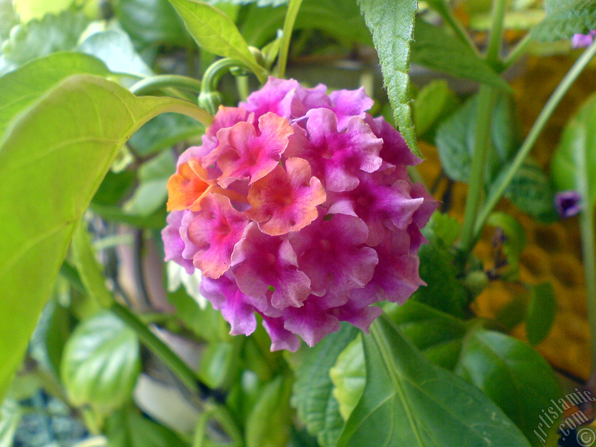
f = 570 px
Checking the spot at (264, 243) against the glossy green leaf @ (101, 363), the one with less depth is the spot at (264, 243).
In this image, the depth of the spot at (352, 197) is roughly 9.5 centimeters.
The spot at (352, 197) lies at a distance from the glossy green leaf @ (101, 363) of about 12.9 centimeters.
